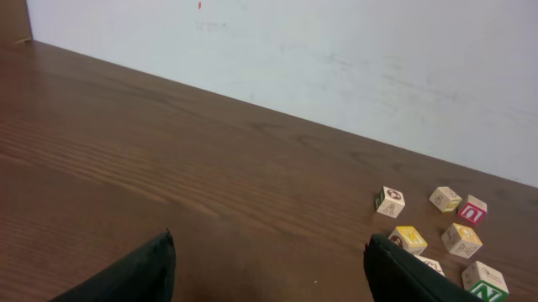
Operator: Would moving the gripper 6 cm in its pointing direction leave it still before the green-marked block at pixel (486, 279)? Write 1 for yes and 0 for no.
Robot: 1
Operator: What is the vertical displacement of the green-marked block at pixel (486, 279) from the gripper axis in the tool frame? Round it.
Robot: down by 19 cm
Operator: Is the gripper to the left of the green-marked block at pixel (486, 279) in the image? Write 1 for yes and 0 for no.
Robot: 1
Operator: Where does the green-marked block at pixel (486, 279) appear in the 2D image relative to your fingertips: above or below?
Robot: below
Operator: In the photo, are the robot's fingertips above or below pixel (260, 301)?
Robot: above
